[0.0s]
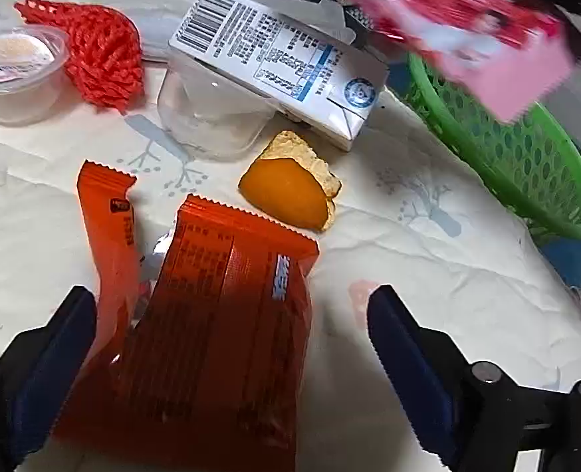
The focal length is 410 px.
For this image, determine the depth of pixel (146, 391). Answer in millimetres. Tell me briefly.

I'd say 121 millimetres.

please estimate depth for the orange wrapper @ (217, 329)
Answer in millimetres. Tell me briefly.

Maybe 139 millimetres.

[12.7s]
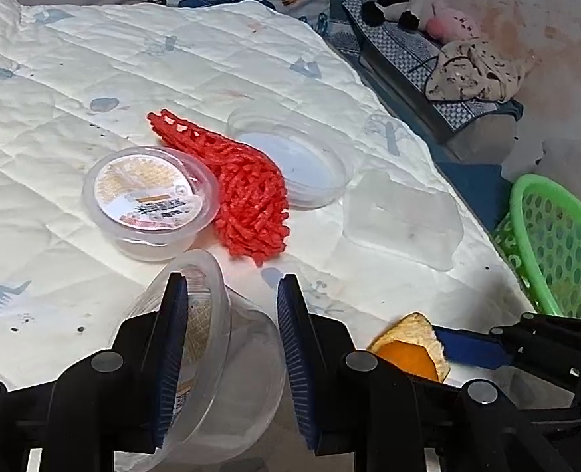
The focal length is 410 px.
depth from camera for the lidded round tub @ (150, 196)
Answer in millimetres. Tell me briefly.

Estimated at 195 millimetres.

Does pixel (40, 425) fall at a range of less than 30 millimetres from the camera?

no

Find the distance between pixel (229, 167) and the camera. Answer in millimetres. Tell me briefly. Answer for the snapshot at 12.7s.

Estimated at 206 millimetres.

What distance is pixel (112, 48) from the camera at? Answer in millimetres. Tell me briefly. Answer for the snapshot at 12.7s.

About 332 millimetres.

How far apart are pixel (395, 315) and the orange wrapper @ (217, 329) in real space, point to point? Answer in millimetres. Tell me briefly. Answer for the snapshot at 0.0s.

I'd say 66 millimetres.

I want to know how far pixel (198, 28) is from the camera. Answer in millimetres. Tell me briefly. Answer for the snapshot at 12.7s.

About 413 millimetres from the camera.

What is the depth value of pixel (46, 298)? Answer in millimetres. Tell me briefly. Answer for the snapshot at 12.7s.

172 millimetres.

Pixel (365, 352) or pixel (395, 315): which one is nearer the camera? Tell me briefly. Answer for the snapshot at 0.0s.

Looks like pixel (395, 315).

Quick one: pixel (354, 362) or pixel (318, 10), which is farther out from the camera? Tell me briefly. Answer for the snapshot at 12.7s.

I'd go with pixel (318, 10).

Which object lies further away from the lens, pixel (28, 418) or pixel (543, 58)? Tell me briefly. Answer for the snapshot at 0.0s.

Pixel (543, 58) is the more distant one.

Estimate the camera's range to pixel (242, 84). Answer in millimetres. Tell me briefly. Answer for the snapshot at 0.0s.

I'd say 186 millimetres.

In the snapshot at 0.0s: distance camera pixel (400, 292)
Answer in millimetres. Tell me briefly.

Roughly 195 millimetres from the viewpoint.

